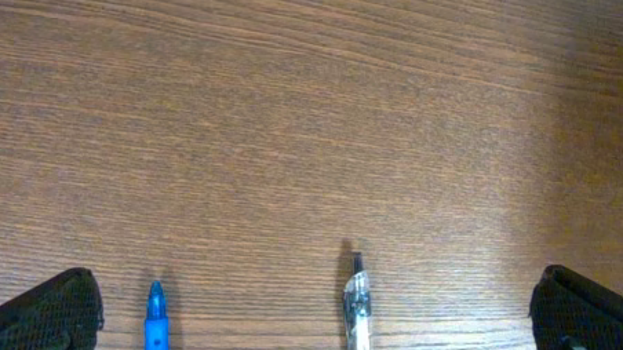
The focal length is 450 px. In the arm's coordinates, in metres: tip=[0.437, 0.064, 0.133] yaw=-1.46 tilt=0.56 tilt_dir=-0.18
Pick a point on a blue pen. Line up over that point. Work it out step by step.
Blue pen: at (155, 320)
Going straight down, the gripper lands at: (272, 216)
Gap right in the image ≈ -0.057 m
Gap up in the image ≈ -0.048 m
Image right, in the arm's axes = (cos(yaw), sin(yaw)) = (cos(-1.46), sin(-1.46)) = (0.111, -0.994)
Image up, in the arm's axes = (-sin(yaw), cos(yaw)) = (0.994, 0.111)
Move = gap right * image right + gap up * image up = -0.057 * (0.111, -0.994) + (-0.048) * (0.994, 0.111) = (-0.054, 0.051) m
Target = tip + move = (0.437, 0.064) + (-0.054, 0.051) = (0.383, 0.115) m
Length of the move = sqrt((-0.054)^2 + 0.051^2) = 0.074 m
Lined up to begin with (within 0.02 m)? 0.074 >= 0.02, so no
